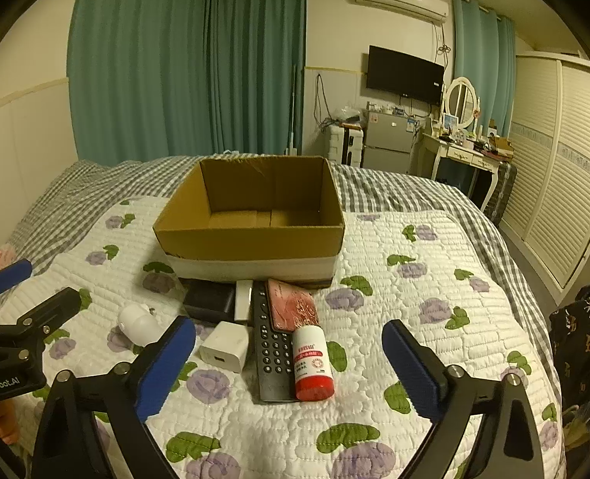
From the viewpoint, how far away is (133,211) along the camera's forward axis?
1.362 feet

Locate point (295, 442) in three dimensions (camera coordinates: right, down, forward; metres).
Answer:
(0.002, 0.167, 0.144)

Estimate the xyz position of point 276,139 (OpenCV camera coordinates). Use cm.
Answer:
(-18.3, -99.4, 221.7)

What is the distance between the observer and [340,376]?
21.1cm

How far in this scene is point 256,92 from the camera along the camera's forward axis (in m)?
1.962

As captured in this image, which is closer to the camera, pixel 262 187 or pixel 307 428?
pixel 307 428

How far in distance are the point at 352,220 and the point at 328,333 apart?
0.236 meters

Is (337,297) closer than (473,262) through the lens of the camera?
Yes

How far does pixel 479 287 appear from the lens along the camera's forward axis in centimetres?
27.5

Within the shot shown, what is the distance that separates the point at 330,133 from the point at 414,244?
1562 mm

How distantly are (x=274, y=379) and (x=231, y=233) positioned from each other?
15.3cm

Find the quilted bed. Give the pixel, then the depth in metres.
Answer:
(425, 301), 0.265 metres

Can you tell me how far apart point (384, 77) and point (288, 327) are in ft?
7.298

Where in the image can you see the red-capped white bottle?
(313, 365)

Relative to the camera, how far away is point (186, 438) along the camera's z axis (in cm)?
13.6

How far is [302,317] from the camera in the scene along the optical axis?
26.2cm

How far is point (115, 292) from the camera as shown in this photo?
27.1 centimetres

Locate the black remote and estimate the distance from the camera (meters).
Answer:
[271,352], 0.220 meters

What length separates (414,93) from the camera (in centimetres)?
167.5

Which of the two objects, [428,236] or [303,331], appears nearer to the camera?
[303,331]
